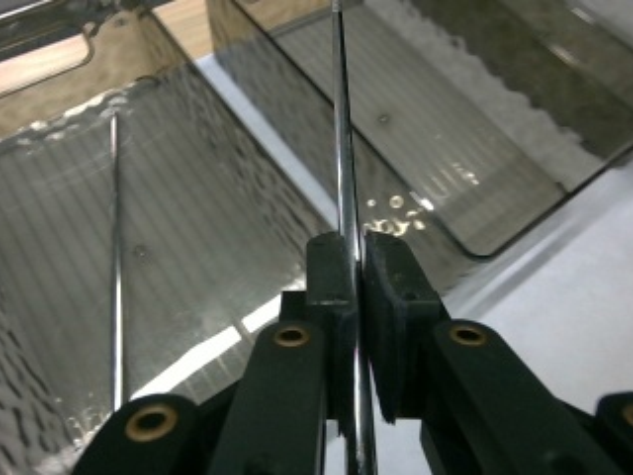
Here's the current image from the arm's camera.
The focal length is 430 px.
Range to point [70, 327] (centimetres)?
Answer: Point [70, 327] sits about 23.8 cm away.
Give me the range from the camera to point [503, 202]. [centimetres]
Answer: Close to 30.3 cm.
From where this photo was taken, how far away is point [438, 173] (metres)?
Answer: Maybe 0.309 m.
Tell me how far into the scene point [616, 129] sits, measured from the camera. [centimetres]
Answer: 26.0 cm or so.
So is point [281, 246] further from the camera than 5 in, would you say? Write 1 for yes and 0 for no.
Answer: 1
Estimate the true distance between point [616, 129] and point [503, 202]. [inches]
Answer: Looks like 3.1 in.
